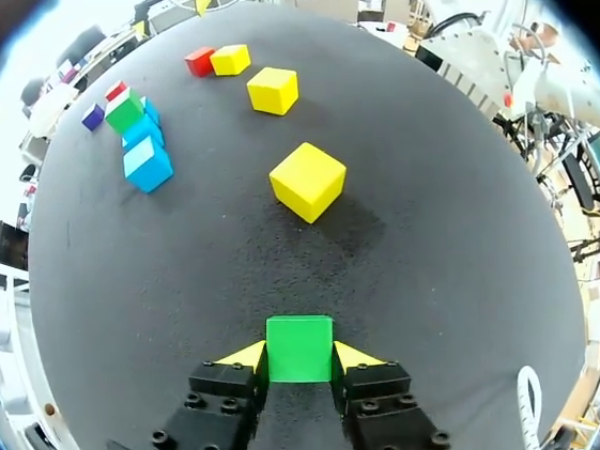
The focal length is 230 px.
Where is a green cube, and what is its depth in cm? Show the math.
Pixel: (300, 348)
Opposite edges: (266, 349), (332, 349)
Size in the image = 332 - 266 = 66 px
Physical size ~ 2.9 cm
Distance from the camera = focal length * physical size / size in the image = 230 * 2.9 / 66 = 10.1 cm
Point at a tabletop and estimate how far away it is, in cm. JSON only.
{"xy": [460, 265], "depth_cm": 12.5}
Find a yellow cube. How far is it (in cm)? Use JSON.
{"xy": [308, 182], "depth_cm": 11.3}
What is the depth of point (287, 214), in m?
0.14
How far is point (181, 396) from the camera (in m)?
0.12
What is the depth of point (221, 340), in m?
0.13
